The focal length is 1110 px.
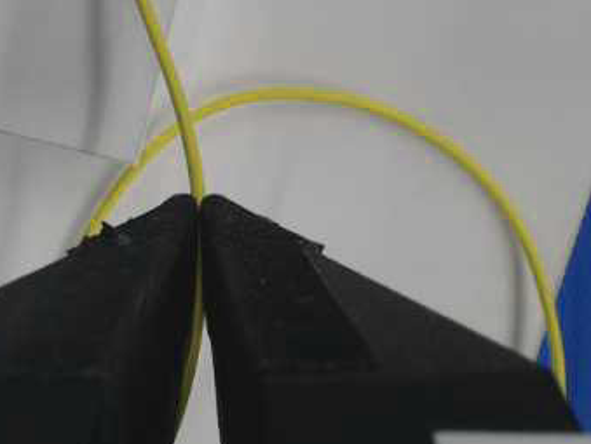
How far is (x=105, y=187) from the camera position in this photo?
211 millimetres

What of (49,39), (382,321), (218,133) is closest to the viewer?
(382,321)

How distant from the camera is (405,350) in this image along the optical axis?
0.086m

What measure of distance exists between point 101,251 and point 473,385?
0.179 feet

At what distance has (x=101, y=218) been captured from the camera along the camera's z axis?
20.7cm

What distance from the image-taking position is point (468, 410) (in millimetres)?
75

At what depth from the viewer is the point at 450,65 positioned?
21.9 centimetres

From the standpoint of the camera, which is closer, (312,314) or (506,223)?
(312,314)

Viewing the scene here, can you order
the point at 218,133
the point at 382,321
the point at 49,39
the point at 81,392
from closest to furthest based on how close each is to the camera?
the point at 81,392
the point at 382,321
the point at 49,39
the point at 218,133

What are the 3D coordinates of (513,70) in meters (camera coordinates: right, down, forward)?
(0.042, -0.030, 0.221)

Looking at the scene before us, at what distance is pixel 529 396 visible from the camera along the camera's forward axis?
7.6cm

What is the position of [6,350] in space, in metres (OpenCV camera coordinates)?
(-0.021, 0.010, 0.080)

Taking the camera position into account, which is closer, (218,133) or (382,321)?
(382,321)

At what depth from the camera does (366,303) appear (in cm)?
10.3

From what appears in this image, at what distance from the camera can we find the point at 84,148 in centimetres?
18.6

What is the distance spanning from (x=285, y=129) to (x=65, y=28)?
5.4cm

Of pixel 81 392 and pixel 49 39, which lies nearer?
pixel 81 392

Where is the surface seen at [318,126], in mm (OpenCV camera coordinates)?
(4, -19, 219)

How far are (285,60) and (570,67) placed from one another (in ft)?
0.187

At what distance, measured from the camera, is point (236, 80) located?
8.37 inches

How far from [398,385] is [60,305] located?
33mm

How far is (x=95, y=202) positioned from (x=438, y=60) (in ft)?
0.236
